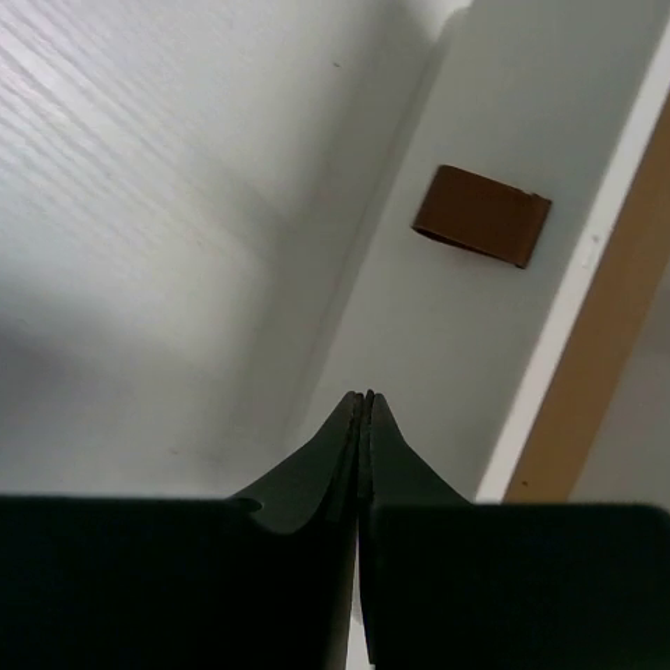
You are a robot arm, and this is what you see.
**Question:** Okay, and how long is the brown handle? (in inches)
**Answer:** 1.4

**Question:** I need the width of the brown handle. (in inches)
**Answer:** 0.8

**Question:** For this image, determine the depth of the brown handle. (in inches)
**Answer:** 6.1

